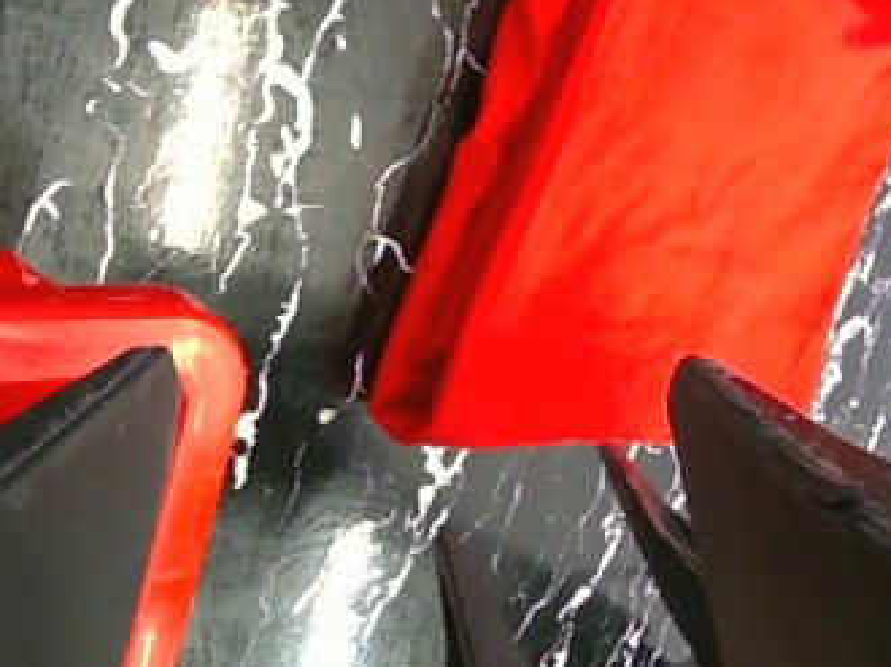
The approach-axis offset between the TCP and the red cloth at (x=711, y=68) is 19.8 centimetres.
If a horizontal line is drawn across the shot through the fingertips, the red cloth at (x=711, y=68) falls above it.
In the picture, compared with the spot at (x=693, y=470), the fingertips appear higher.
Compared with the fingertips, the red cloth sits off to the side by 9.5 centimetres right.
